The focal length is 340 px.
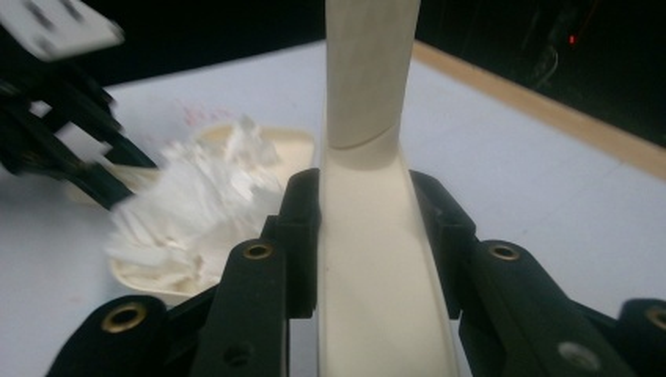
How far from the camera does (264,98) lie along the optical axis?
1.257 feet

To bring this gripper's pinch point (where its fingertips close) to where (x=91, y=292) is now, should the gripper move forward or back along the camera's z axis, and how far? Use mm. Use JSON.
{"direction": "forward", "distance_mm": 93}

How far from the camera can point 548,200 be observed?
0.272 metres

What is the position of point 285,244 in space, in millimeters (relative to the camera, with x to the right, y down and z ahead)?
(-11, 13, 78)

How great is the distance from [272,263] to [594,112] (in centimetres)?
194.3

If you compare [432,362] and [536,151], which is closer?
[432,362]

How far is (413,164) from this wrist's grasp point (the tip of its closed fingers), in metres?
0.202

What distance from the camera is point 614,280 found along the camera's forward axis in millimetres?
219

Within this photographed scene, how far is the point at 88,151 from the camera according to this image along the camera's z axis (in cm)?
30.7

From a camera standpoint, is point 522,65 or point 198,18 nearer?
point 198,18

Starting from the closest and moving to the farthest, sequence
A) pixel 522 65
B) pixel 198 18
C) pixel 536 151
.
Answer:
pixel 536 151
pixel 198 18
pixel 522 65

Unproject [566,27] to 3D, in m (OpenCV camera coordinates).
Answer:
(1.064, -0.732, 1.541)

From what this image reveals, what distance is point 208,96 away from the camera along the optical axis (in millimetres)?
384

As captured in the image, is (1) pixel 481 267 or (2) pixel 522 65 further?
(2) pixel 522 65

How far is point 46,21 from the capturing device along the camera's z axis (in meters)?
0.175

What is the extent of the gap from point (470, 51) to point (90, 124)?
4.610 ft

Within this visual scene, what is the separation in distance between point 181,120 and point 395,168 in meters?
0.305

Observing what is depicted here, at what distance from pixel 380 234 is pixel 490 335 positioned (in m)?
0.033

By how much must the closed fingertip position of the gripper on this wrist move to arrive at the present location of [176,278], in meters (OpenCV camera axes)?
(-0.098, 0.045, 0.081)

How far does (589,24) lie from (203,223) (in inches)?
76.71

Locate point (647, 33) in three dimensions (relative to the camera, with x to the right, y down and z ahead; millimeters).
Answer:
(1215, -595, 1311)

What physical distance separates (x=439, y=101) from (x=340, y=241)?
1.129ft

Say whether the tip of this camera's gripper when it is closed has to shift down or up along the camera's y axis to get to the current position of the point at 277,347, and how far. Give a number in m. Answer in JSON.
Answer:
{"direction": "down", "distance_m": 0.016}

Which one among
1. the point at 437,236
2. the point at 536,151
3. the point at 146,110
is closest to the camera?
the point at 437,236

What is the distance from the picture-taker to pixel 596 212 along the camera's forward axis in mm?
263

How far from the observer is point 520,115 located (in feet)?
1.218

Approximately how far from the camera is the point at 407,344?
67mm
